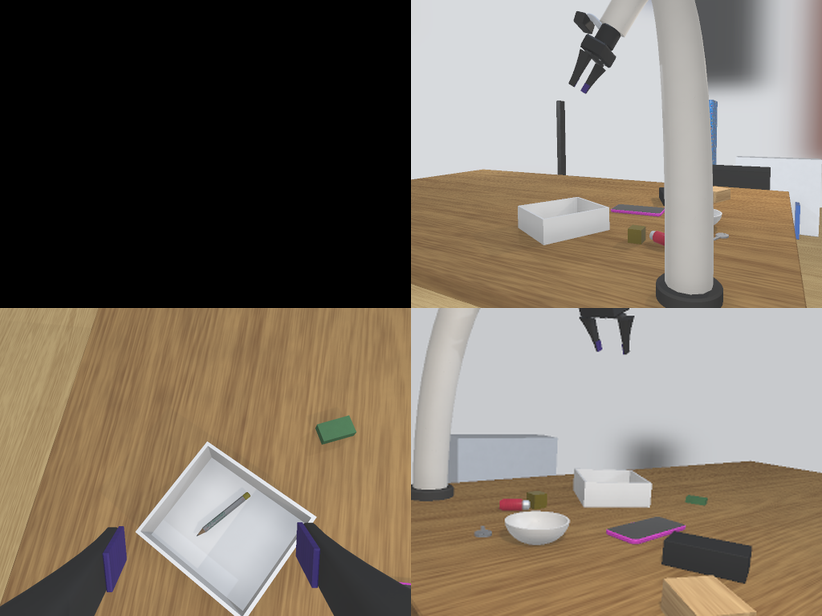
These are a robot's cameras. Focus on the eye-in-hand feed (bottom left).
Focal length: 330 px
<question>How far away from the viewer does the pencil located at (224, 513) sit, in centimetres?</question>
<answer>44.1 cm</answer>
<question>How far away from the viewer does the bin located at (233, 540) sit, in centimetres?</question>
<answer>43.7 cm</answer>
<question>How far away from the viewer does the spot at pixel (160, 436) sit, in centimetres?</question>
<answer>49.6 cm</answer>
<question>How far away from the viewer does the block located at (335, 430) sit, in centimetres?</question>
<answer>45.3 cm</answer>
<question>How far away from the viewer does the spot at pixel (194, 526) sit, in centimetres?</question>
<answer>44.8 cm</answer>
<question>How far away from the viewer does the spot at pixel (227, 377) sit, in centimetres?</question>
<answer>51.1 cm</answer>
